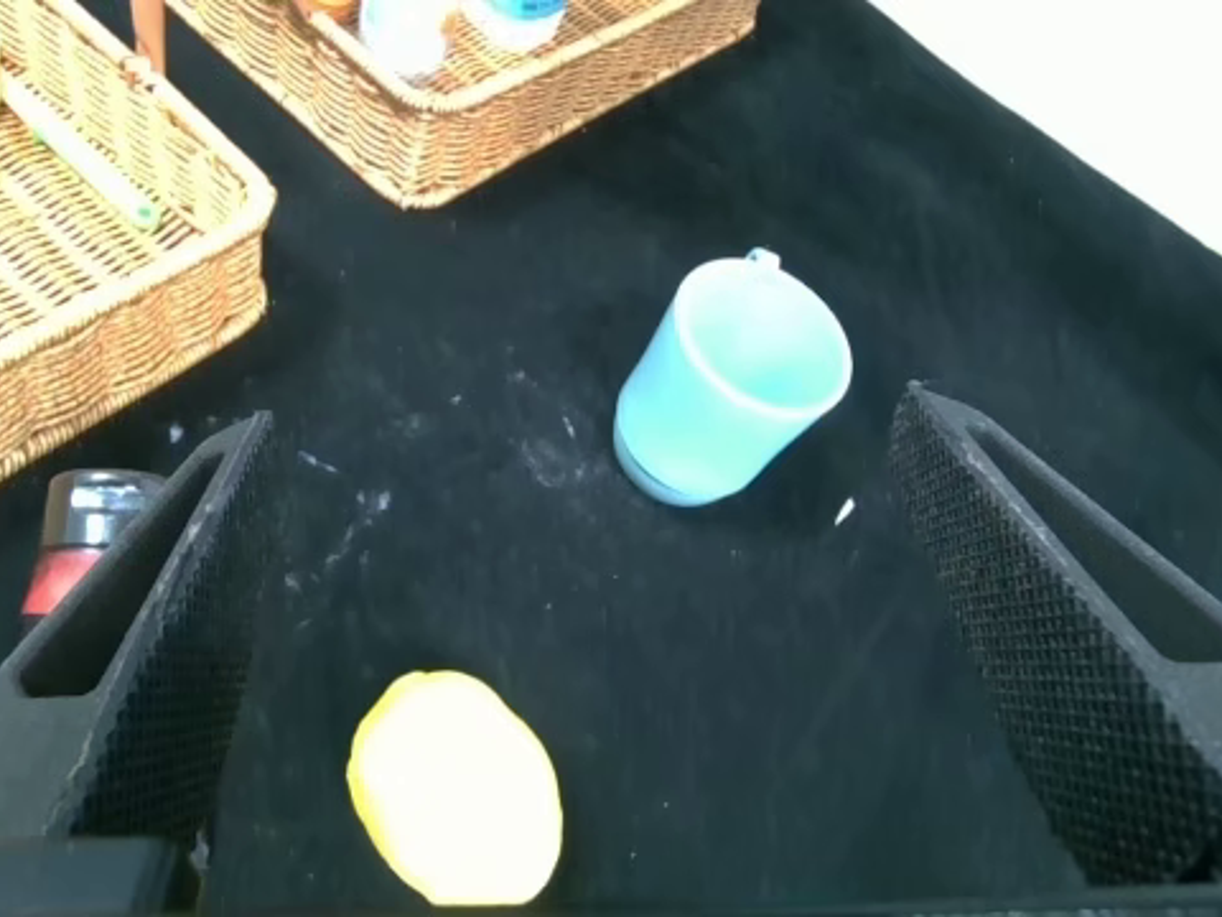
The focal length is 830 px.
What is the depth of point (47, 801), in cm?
6.8
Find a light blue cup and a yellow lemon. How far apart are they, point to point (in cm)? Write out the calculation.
Light blue cup: pixel (726, 431), depth ≈ 33.7 cm
Yellow lemon: pixel (454, 788), depth ≈ 25.2 cm
Offset across the image ≈ 15.3 cm
Depth offset = 33.7 − 25.2 = 8.5 cm
Total distance = √(offset across the image² + depth offset²) = √(15.3² + 8.5²) = 17.5 cm
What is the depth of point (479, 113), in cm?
42.4
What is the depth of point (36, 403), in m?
0.303
